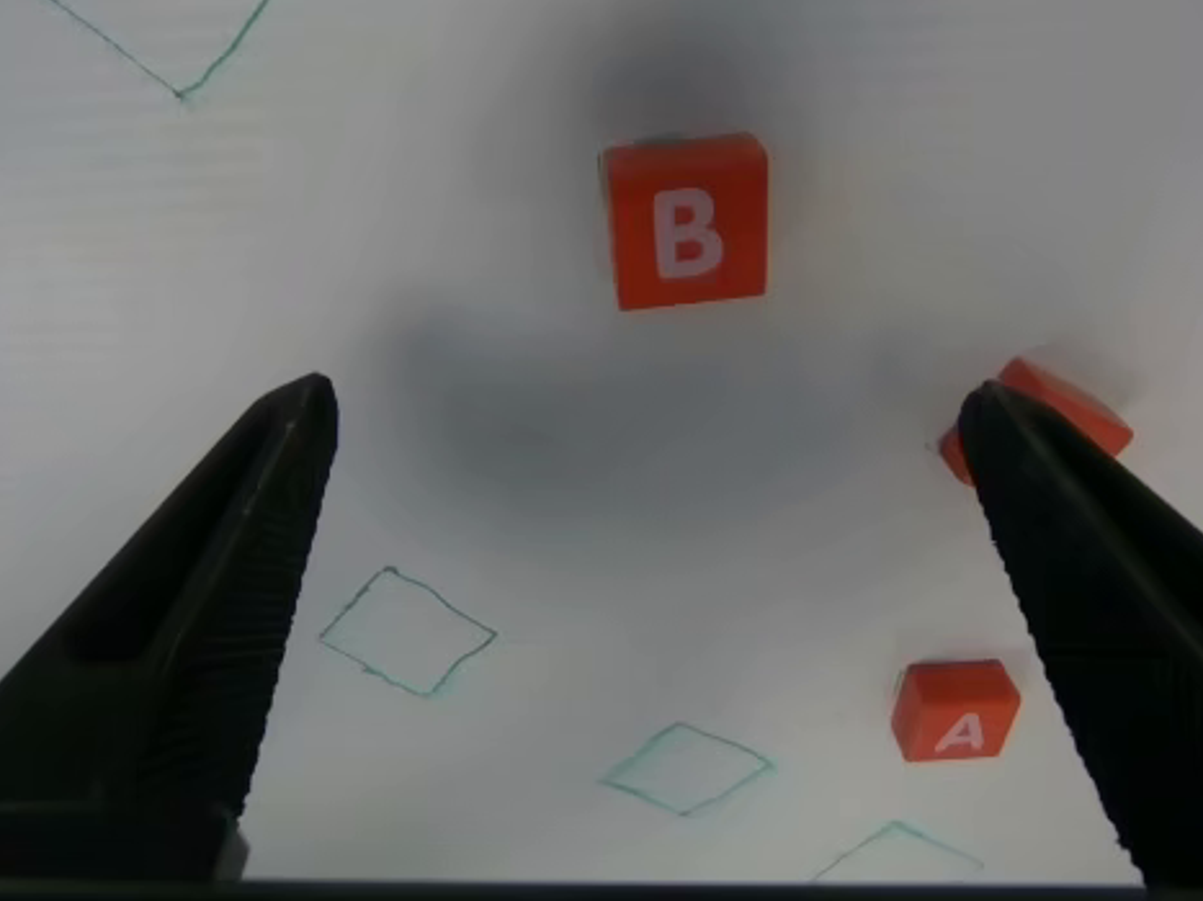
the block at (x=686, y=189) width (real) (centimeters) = 2.9
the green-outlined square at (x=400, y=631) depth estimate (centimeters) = 23.7
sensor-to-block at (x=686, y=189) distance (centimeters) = 15.2
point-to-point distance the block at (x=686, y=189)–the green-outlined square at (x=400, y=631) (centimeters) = 14.9
